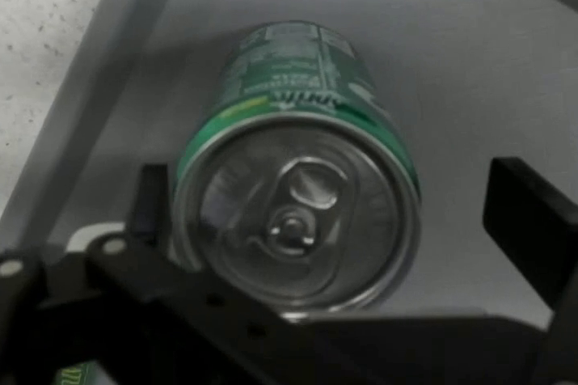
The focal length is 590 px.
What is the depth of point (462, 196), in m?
0.235
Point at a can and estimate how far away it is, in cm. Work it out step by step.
Pixel: (296, 192)
Endpoints: (203, 122), (419, 226)
Size in pixels = sqrt((419 - 203)^2 + (226 - 122)^2) = 240 px
Real size ≈ 5.2 cm
Distance = focal length * real size / size in pixels = 590 * 5.2 / 240 = 12.8 cm
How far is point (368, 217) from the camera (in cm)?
12.7
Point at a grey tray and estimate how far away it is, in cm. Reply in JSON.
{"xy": [533, 44], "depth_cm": 21.1}
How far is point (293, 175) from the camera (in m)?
0.124
